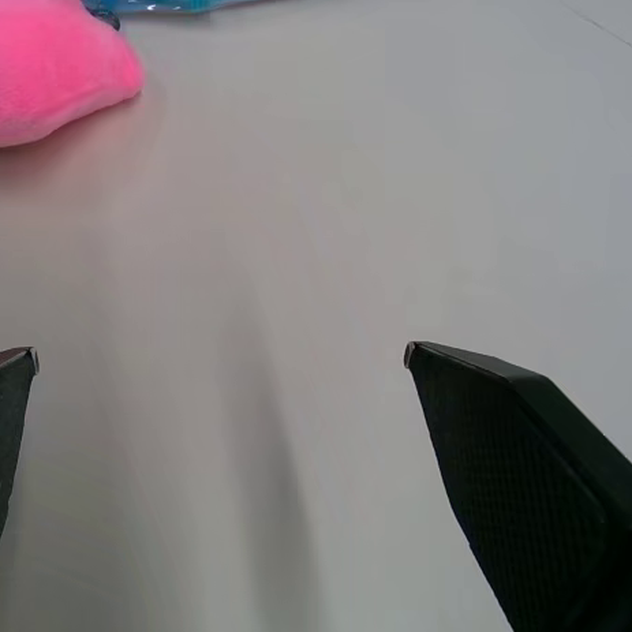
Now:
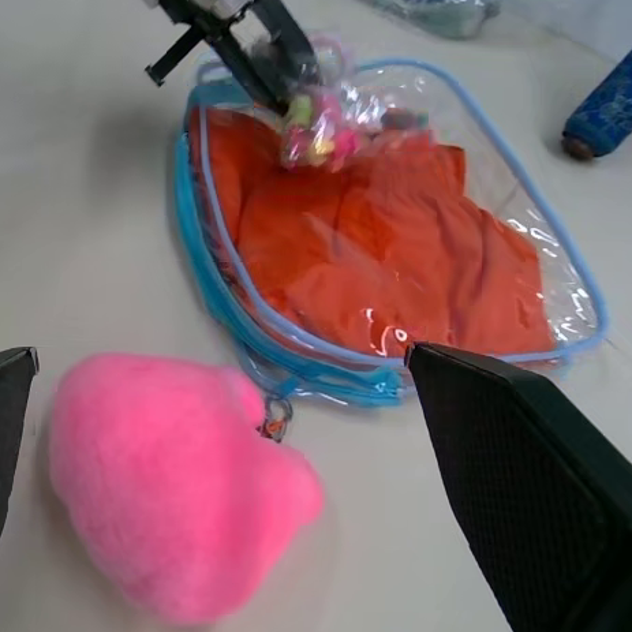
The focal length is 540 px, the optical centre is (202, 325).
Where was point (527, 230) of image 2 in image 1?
out of view
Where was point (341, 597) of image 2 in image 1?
[171, 151]
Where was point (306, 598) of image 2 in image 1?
[137, 156]
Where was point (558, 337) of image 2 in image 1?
out of view
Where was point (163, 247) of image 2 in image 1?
out of view
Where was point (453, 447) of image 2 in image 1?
on the gripper
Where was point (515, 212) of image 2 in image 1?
out of view
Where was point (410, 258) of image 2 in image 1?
out of view
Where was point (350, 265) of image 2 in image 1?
out of view
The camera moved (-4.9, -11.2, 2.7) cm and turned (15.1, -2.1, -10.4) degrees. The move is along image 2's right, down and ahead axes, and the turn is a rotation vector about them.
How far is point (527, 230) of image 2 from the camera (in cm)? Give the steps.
Match in image 1: out of view, so can't triangulate
Depth ≈ 37.0 cm
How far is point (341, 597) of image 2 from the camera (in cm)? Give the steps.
Match in image 1: (171, 151)
Lens distortion: small
Corrected for the turn = (171, 151) rotated by (-15.1, 2.1, 10.4) degrees = (210, 297)
Disparity in y = 297 − 597 = -300 px
Pixels from centre = 297 − 325 = -28 px
Depth = (focal length × move down − pixels from centre × move ahead) ÷ disparity = (540 × (-11.2) − (-28) × 2.7) ÷ (-300) = (-6048 − (-75.6)) ÷ (-300) = -5972.4 ÷ (-300) = 19.9 cm
